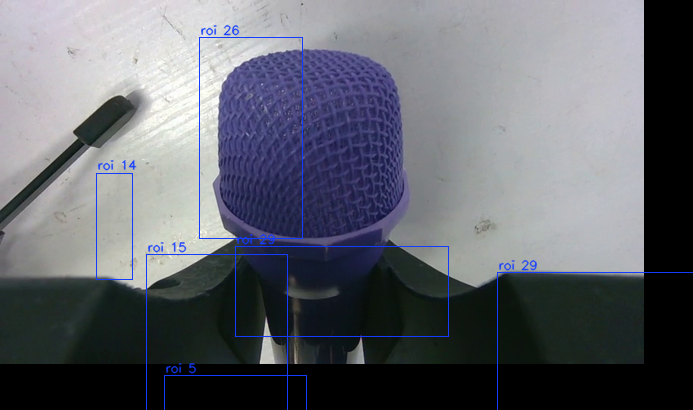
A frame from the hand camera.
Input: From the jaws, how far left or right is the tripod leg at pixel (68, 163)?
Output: For the tripod leg at pixel (68, 163): 9.5 cm to the left.
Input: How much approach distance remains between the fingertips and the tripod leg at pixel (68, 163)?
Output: Around 0.5 cm to go.
